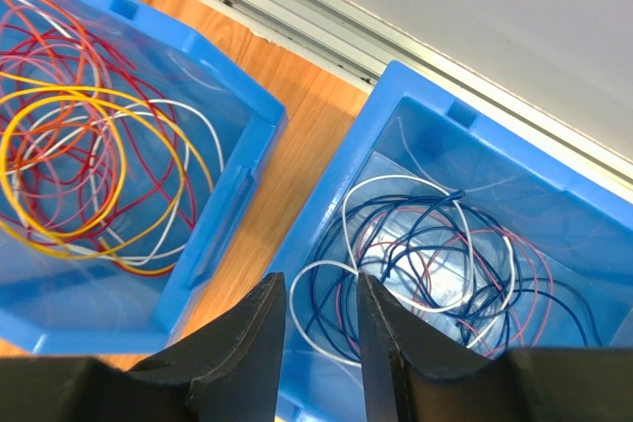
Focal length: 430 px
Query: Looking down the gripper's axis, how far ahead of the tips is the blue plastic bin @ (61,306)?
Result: 2.1 centimeters
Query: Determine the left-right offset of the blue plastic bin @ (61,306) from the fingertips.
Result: 12.5 centimeters to the left
